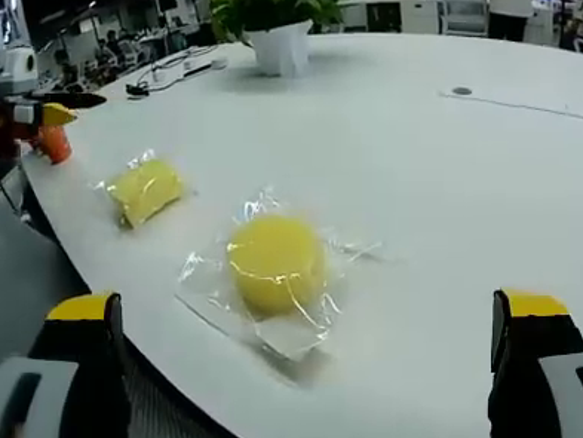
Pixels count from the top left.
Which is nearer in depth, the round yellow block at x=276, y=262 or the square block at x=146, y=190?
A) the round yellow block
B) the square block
A) the round yellow block
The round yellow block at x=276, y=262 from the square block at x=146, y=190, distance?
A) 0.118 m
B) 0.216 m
B) 0.216 m
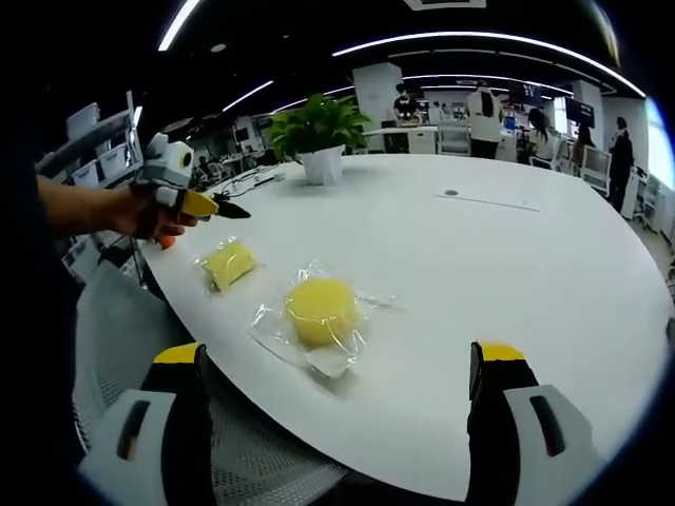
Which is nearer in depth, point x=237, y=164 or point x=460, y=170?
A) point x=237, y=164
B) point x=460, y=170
B) point x=460, y=170
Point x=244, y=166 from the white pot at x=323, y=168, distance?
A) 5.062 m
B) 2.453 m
A) 5.062 m
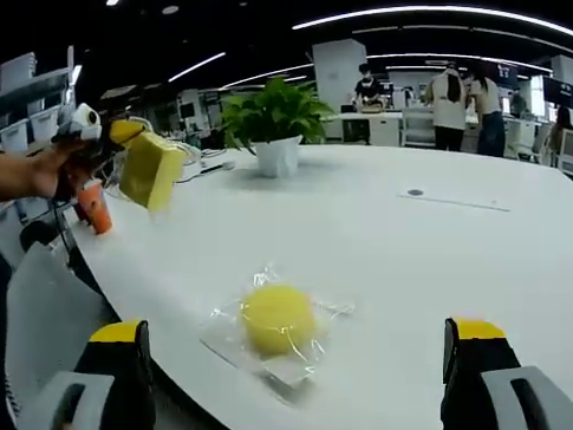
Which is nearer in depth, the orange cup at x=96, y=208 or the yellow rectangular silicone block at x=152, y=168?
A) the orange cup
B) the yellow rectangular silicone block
B) the yellow rectangular silicone block
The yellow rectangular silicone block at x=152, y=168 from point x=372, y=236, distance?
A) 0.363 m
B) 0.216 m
A) 0.363 m
